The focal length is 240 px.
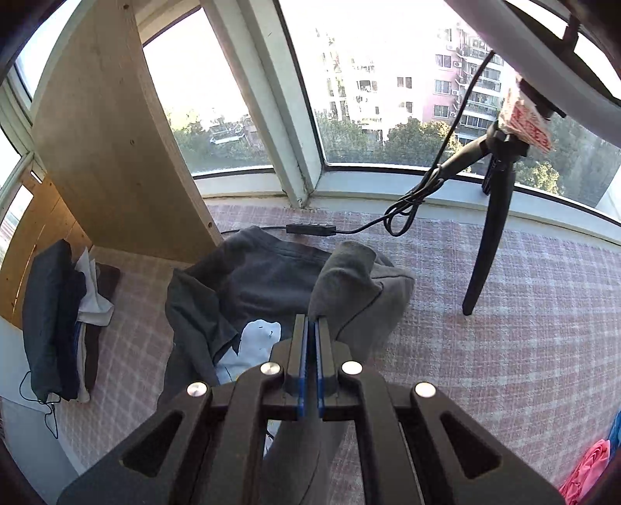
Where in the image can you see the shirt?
(349, 287)

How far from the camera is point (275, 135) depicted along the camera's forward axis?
239 millimetres

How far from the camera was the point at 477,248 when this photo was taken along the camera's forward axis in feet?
0.813

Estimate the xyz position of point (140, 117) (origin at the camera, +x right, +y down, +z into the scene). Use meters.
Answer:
(-0.157, -0.130, 0.147)

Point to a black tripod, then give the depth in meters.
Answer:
(489, 233), 0.159 meters

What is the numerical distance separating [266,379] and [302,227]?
244 millimetres

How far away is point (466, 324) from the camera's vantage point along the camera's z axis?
0.688 feet

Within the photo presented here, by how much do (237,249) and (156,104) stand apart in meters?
0.196

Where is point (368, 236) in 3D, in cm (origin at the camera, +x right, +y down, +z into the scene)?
(7.0, -2.8, 28.9)

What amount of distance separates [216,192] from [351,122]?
24.6 cm

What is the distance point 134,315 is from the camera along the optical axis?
0.308 metres

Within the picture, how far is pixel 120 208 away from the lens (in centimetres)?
25.2

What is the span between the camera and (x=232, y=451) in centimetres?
4.0

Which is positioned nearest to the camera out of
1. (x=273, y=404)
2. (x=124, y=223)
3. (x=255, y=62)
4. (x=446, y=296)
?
(x=273, y=404)

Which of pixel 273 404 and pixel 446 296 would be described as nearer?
pixel 273 404

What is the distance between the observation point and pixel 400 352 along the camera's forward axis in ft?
0.706

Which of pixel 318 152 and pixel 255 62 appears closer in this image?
pixel 255 62

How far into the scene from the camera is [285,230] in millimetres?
320

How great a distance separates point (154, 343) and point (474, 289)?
40.3 cm
